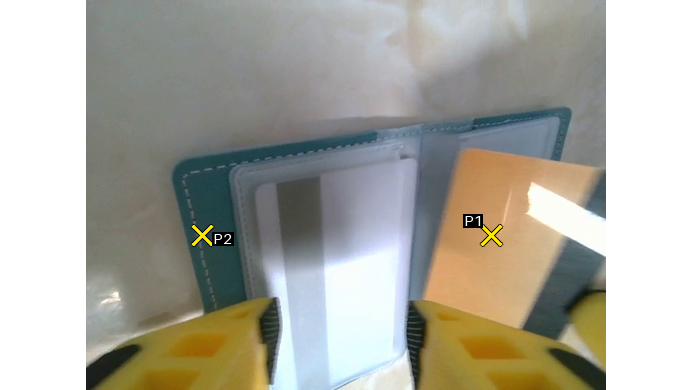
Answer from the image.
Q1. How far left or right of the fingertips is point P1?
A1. right: 4.8 centimeters

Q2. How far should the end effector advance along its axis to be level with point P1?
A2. approximately 1.8 centimeters

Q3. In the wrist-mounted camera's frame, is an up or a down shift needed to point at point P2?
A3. up

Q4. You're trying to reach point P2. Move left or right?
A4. left

